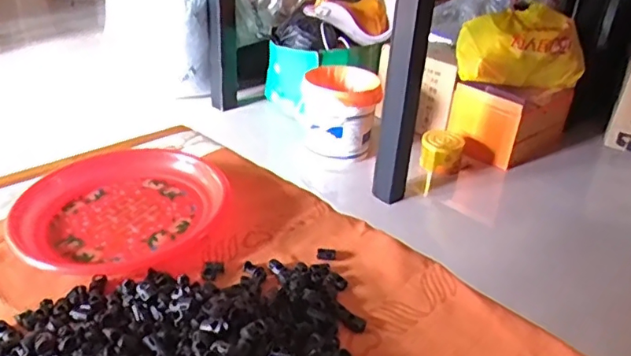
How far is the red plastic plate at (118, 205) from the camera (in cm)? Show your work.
Edge pixels: (7, 240), (229, 183)
Real size ≈ 25.8 cm
Size in pixels = √((229 - 7)² + (240 - 183)²) = 229 px
Focal length ≈ 540 px
Distance from the camera = focal length × real size / size in pixels = 540 × 25.8 / 229 = 60.8 cm
